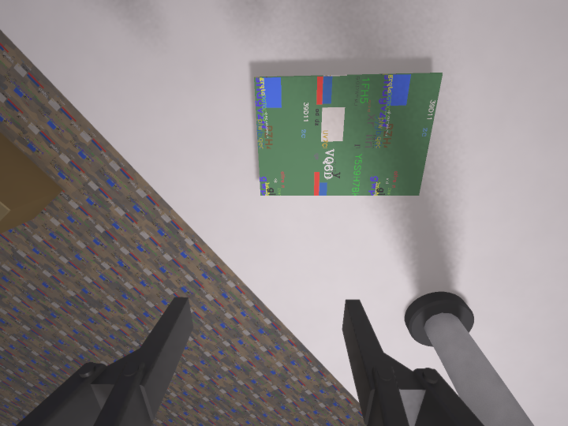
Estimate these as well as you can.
Prompt: what's the real distance the spot at (406, 238) to the book at (344, 133)
(in centimeters)
Response: 16.8 centimeters

Prompt: Of the spot at (406, 238) and the book at (344, 133), which has the smaller depth?
Response: That would be the book at (344, 133).

Prompt: The spot at (419, 297) from the spot at (210, 234), distance? (in centimeters)
Response: Straight line: 31.3 centimeters.

Prompt: What's the z-distance of the spot at (66, 95) from the camera? (in centimeters)
Response: Estimated at 30.0 centimeters.

Prompt: What's the distance from my viewpoint to the spot at (210, 234)? (in centimeters)
Response: 36.2 centimeters, roughly.

Prompt: the depth at the spot at (466, 103)? (in centimeters)
Response: I'd say 28.3 centimeters.

Prompt: Depth-wise, which is further back, the spot at (493, 124) or the spot at (419, 297)?
Response: The spot at (419, 297) is further.

